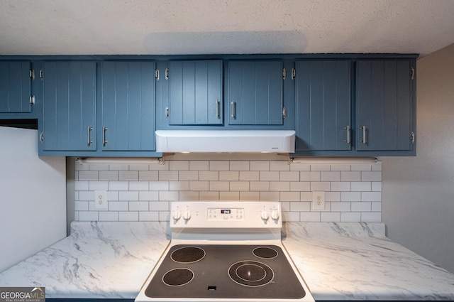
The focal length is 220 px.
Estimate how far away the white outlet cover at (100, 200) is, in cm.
174.1
